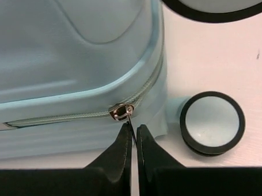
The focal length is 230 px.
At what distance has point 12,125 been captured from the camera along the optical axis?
164mm

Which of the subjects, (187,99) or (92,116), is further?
(187,99)

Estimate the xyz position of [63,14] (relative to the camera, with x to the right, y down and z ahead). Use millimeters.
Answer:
(-24, -30, 81)

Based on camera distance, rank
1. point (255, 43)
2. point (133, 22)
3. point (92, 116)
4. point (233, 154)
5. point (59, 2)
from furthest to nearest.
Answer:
point (255, 43)
point (233, 154)
point (92, 116)
point (133, 22)
point (59, 2)

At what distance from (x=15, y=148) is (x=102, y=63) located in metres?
0.177

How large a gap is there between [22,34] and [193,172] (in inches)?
3.29

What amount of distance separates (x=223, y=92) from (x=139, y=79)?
0.534ft

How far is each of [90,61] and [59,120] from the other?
6.2cm

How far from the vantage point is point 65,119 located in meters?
0.143

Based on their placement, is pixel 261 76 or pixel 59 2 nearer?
pixel 59 2

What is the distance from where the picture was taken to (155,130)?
20.6 centimetres

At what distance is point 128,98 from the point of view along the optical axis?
0.415 ft

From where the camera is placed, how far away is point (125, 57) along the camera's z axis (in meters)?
0.109

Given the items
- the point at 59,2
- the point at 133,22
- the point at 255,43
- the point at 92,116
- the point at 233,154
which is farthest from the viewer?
the point at 255,43

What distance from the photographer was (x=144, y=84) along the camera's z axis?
130 millimetres

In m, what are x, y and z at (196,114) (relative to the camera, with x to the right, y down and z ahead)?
(0.057, 0.014, 0.195)

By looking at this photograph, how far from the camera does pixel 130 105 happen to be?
5.17 inches

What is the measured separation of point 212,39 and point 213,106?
0.424 ft

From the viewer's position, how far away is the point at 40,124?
0.164m

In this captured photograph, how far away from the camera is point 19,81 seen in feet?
0.363

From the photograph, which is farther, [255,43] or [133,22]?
[255,43]

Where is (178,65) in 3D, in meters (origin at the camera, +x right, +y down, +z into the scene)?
(0.060, -0.041, 0.282)

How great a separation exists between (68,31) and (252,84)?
0.225 meters
